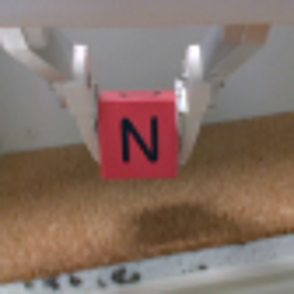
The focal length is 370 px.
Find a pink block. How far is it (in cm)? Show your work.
Position in the image: (138, 134)
Opposite edges: (138, 92), (138, 176)
Size in pixels = 176 - 92 = 84 px
True size ≈ 4.0 cm
Distance = focal length × true size / size in pixels = 370 × 4.0 / 84 = 17.6 cm
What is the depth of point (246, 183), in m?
0.225
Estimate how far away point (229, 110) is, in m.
0.446
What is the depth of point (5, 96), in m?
0.422
